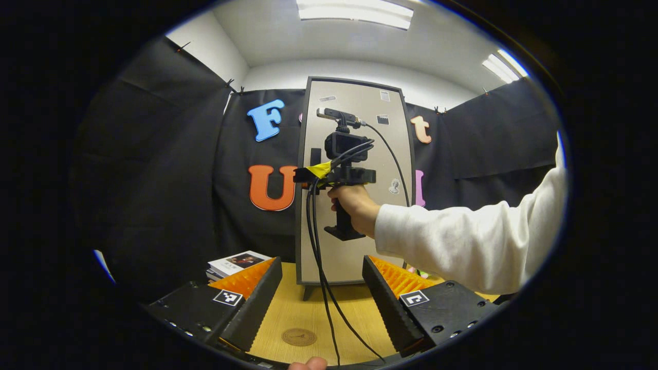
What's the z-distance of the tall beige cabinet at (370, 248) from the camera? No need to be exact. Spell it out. Forty-eight centimetres
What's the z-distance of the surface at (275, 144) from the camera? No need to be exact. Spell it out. Ninety-seven centimetres
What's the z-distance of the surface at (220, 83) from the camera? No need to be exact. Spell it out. Seventy-nine centimetres
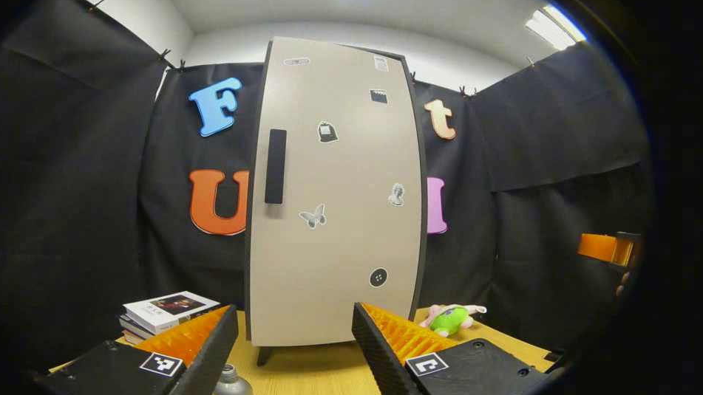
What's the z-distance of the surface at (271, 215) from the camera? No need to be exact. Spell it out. Forty-two centimetres
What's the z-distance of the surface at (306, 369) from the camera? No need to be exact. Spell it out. Forty-five centimetres
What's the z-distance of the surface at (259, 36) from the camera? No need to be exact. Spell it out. One hundred twenty-seven centimetres
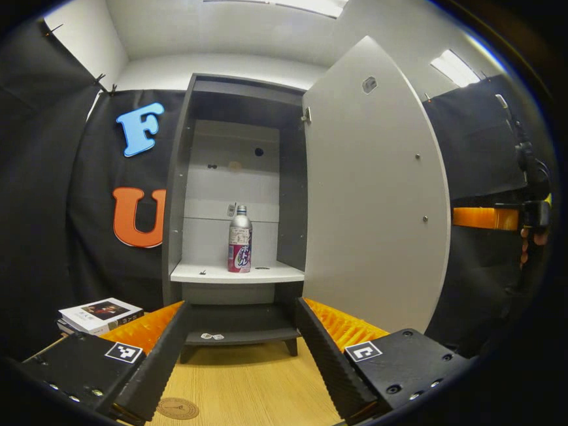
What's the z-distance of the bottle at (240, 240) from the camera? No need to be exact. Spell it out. Fifty-two centimetres
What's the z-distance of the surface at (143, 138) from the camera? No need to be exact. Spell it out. Eighty-one centimetres
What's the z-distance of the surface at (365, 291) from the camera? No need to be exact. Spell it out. Thirty-two centimetres
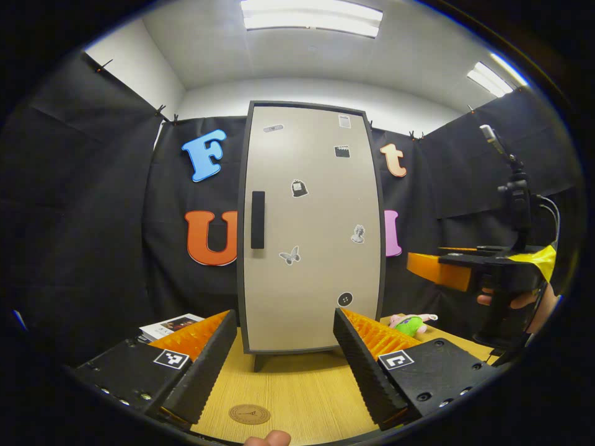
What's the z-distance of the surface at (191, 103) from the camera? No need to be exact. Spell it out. One hundred twenty-eight centimetres
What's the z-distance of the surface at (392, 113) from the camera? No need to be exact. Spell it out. One hundred twenty-eight centimetres
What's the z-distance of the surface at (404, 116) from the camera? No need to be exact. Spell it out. One hundred twenty-six centimetres
